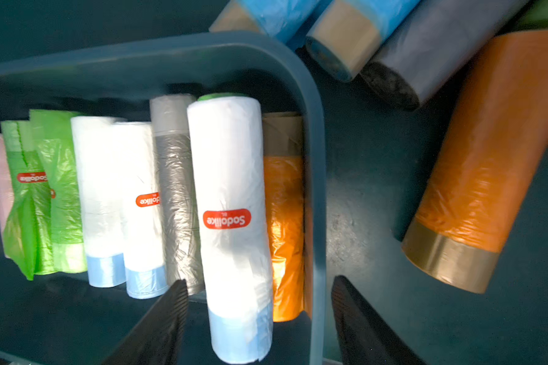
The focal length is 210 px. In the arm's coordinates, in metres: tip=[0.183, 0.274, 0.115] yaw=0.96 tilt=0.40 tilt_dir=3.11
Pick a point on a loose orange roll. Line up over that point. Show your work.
Loose orange roll: pixel (484, 161)
Spot straight below the gripper: (269, 264)
Offset right in the picture ≈ 0.126 m
Offset up in the picture ≈ 0.055 m
Picture right, in the arm's axes = (cos(yaw), sin(yaw)) = (cos(0.96), sin(0.96)) = (0.574, 0.819)
Picture up, in the arm's axes = (-sin(yaw), cos(yaw)) = (-0.819, 0.574)
Move = offset right * picture right + offset up * picture up = 0.126 * (0.574, 0.819) + 0.055 * (-0.819, 0.574) = (0.027, 0.135) m
New position = tip + move = (0.183, 0.274) + (0.027, 0.135) = (0.210, 0.409) m
Length of the move = sqrt(0.027^2 + 0.135^2) = 0.138 m
Already lined up (within 0.02 m)? 0.138 >= 0.02, so no
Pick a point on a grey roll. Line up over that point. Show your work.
Grey roll: pixel (175, 192)
Spot straight below the gripper: (269, 264)
Offset right in the picture ≈ -0.082 m
Offset up in the picture ≈ 0.029 m
Picture right, in the arm's axes = (cos(yaw), sin(yaw)) = (cos(0.96), sin(0.96)) = (0.574, 0.819)
Picture up, in the arm's axes = (-sin(yaw), cos(yaw)) = (-0.819, 0.574)
Move = offset right * picture right + offset up * picture up = -0.082 * (0.574, 0.819) + 0.029 * (-0.819, 0.574) = (-0.071, -0.051) m
New position = tip + move = (0.183, 0.274) + (-0.071, -0.051) = (0.112, 0.223) m
Length of the move = sqrt((-0.071)^2 + (-0.051)^2) = 0.087 m
Already lined up (within 0.02 m)? 0.087 >= 0.02, so no
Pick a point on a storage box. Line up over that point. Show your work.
Storage box: pixel (317, 167)
Spot straight below the gripper: (269, 264)
Offset right in the picture ≈ 0.024 m
Offset up in the picture ≈ 0.052 m
Picture right, in the arm's axes = (cos(yaw), sin(yaw)) = (cos(0.96), sin(0.96)) = (0.574, 0.819)
Picture up, in the arm's axes = (-sin(yaw), cos(yaw)) = (-0.819, 0.574)
Move = offset right * picture right + offset up * picture up = 0.024 * (0.574, 0.819) + 0.052 * (-0.819, 0.574) = (-0.029, 0.050) m
New position = tip + move = (0.183, 0.274) + (-0.029, 0.050) = (0.154, 0.324) m
Length of the move = sqrt((-0.029)^2 + 0.050^2) = 0.058 m
Already lined up (within 0.02 m)? 0.058 >= 0.02, so no
